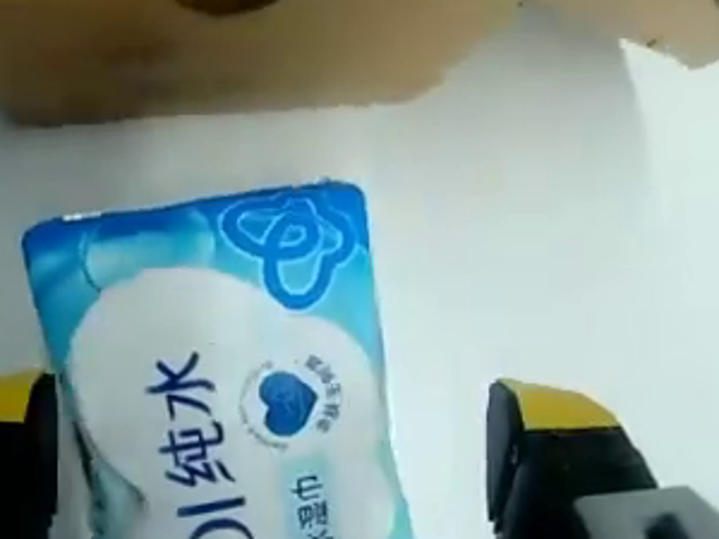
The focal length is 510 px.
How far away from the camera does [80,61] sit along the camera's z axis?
0.115 meters

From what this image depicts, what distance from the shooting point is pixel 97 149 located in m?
0.171

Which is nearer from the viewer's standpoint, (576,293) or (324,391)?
(324,391)

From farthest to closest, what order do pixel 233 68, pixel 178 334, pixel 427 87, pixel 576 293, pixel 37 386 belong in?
pixel 576 293, pixel 427 87, pixel 233 68, pixel 178 334, pixel 37 386

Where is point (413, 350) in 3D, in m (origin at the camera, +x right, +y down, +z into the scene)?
(0.022, 0.033, 0.202)

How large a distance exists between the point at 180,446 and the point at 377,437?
0.163 feet

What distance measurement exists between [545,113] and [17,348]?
0.829 ft

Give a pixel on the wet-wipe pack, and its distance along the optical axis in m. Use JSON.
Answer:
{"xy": [228, 406], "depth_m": 0.116}

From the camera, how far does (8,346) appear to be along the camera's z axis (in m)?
0.159

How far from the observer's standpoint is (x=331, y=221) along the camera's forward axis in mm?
135

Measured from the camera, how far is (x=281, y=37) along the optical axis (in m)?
0.127

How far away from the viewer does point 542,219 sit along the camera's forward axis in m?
0.223

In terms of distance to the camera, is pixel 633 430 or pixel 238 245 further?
pixel 633 430

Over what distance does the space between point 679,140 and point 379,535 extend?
26.8 cm

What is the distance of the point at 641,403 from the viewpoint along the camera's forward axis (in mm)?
239

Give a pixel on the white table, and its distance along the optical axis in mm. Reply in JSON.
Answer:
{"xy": [648, 226], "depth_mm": 244}

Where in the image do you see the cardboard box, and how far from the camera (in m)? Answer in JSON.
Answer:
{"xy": [216, 34], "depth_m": 0.118}

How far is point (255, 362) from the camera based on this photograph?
118mm

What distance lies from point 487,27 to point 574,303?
0.139 m

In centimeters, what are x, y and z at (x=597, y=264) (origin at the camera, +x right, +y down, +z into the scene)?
(11.8, 0.3, 23.2)
